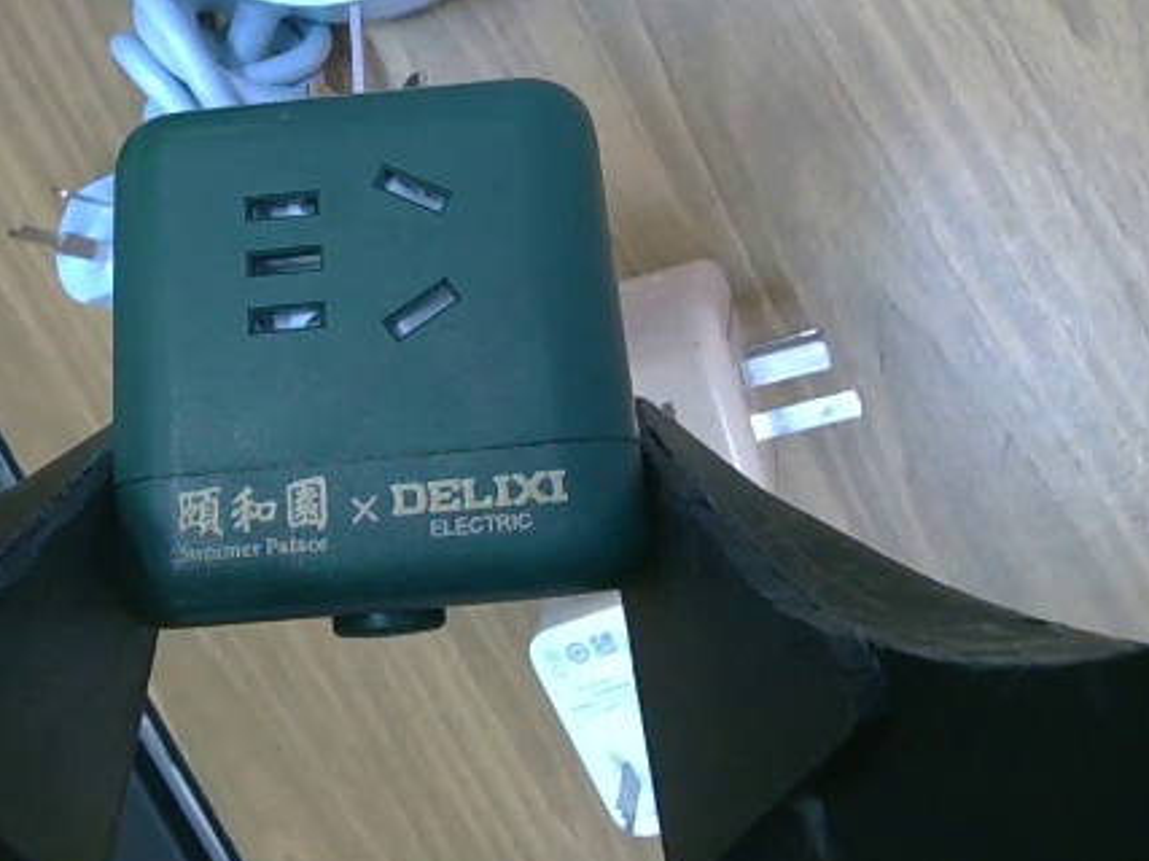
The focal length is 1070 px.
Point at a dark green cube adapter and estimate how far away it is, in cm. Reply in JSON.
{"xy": [378, 423], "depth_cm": 11.2}
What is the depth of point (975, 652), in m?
0.061
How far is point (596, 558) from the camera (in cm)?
11.0
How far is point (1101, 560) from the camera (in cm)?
25.1
